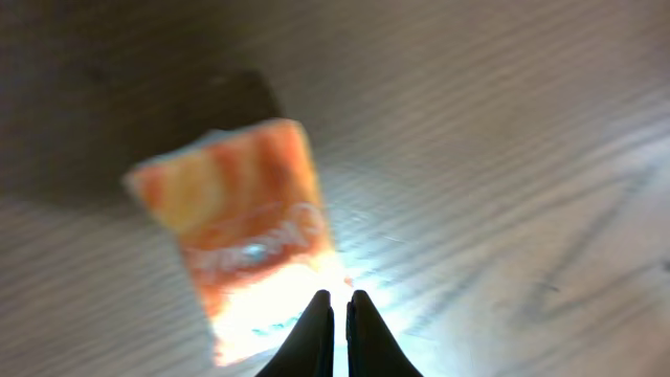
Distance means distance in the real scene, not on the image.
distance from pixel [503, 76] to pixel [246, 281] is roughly 13.3 cm
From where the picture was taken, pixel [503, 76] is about 14.6 cm away.
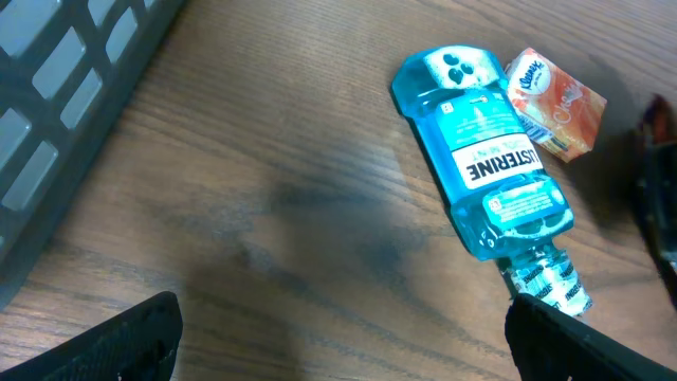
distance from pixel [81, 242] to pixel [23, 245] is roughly 2.3 cm
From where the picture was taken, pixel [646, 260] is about 23.9 cm away.
